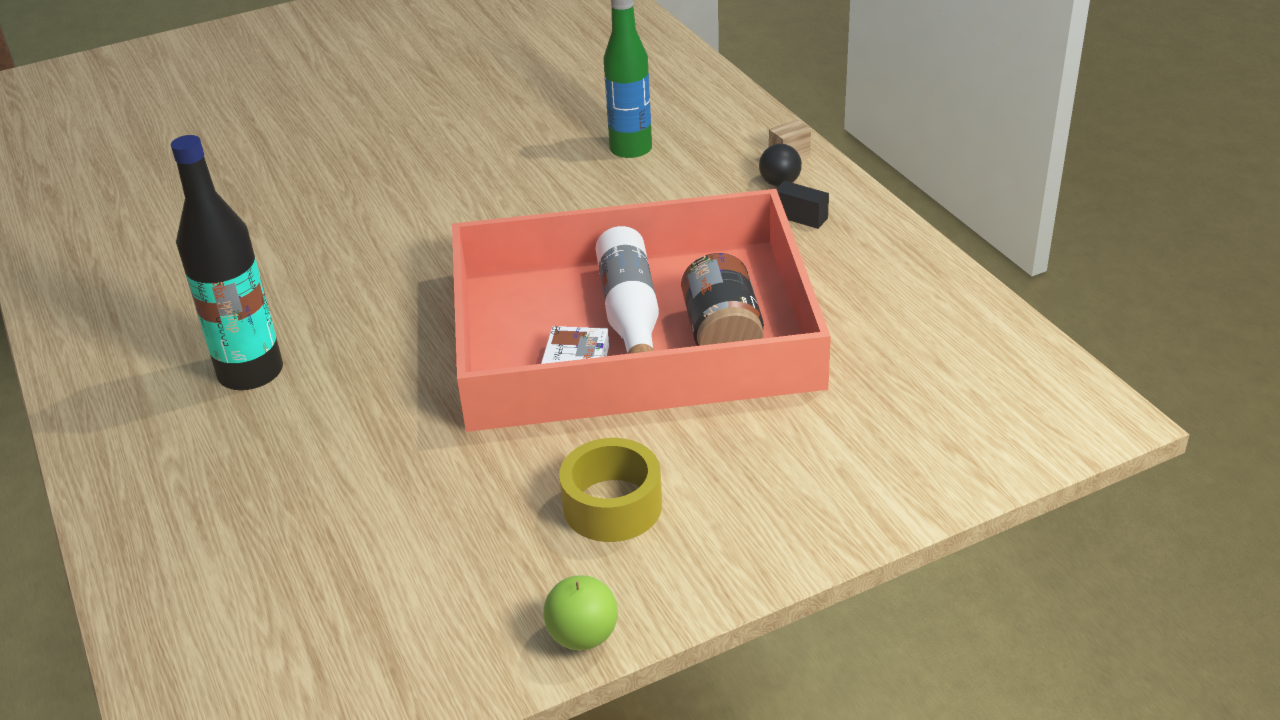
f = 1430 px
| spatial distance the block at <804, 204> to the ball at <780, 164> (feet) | 0.3 |
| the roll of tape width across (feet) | 0.3 |
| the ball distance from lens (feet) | 6.1 |
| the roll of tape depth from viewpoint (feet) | 4.8 |
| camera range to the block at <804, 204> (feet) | 5.9 |
